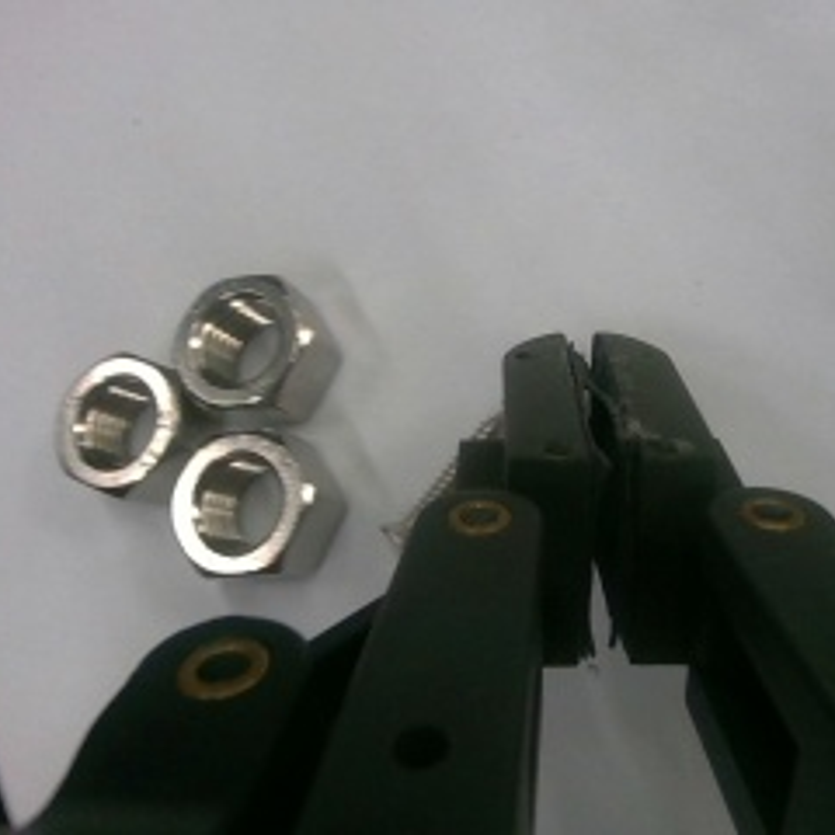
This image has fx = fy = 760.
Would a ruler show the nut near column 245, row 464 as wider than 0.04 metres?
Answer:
no
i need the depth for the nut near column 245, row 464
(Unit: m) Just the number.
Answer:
0.110
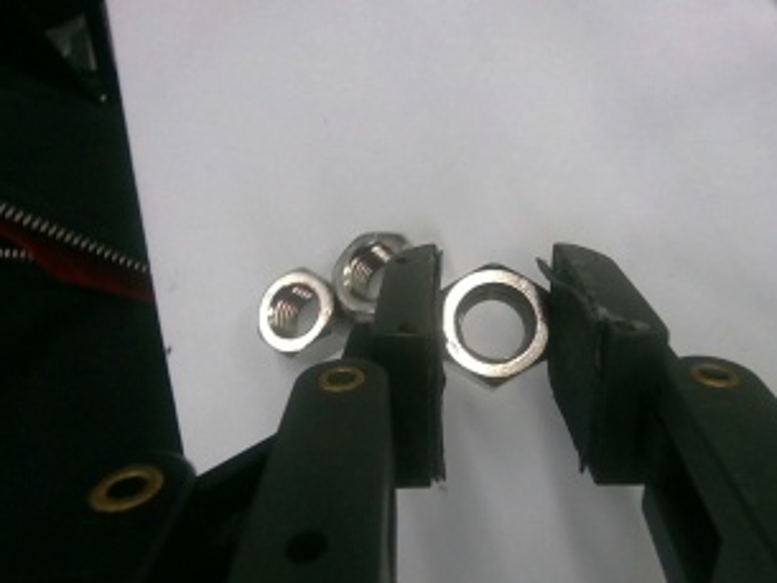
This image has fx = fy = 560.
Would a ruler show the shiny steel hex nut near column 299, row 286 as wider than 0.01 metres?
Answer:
yes
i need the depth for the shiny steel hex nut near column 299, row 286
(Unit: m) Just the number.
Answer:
0.138
